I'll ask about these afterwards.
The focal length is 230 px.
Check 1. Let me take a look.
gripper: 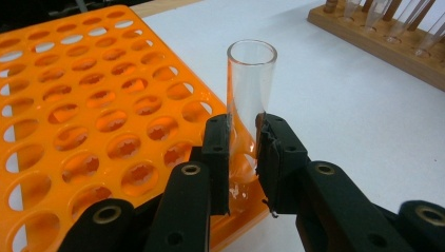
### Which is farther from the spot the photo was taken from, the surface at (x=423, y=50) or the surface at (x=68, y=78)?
surface at (x=423, y=50)

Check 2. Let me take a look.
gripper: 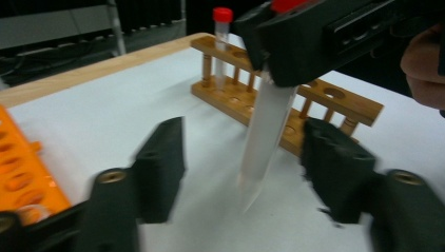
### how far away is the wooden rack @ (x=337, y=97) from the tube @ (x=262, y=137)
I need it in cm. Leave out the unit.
17.3

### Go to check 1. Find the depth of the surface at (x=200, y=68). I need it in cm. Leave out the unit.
24.3

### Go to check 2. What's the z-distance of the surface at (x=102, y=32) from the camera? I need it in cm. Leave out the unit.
196.7

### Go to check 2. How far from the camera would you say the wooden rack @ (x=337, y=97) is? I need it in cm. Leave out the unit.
24.0

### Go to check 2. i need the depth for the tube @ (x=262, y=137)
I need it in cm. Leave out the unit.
10.4

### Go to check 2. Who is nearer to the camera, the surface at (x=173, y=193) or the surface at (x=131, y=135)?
surface at (x=173, y=193)

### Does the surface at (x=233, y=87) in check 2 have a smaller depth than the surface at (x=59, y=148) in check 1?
No

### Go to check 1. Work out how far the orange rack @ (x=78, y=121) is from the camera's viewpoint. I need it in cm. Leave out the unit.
13.3

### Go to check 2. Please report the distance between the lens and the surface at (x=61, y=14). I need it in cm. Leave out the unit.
136.3

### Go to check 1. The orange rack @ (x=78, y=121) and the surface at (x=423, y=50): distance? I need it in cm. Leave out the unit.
32.0

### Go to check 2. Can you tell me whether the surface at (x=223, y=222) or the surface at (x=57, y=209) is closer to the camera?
surface at (x=57, y=209)

